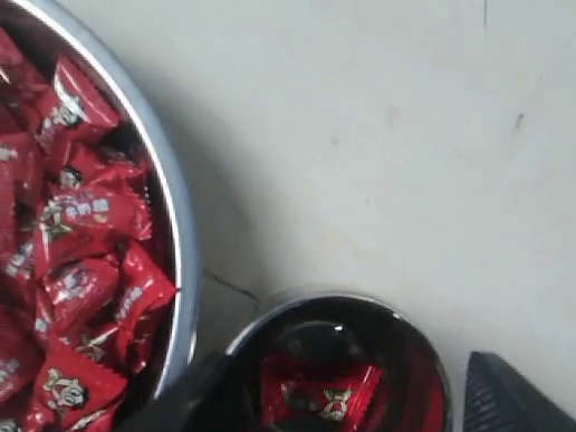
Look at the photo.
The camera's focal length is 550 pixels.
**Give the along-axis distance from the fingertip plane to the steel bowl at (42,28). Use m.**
0.105 meters forward.

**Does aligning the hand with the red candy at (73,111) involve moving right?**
Nope

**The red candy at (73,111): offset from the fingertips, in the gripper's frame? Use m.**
Move the gripper 0.100 meters left, 0.047 meters up and 0.104 meters forward.

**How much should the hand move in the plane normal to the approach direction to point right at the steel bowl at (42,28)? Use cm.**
Go 10.6 centimeters left and 7.5 centimeters up.

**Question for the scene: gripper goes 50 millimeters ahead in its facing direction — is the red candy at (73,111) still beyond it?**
Yep

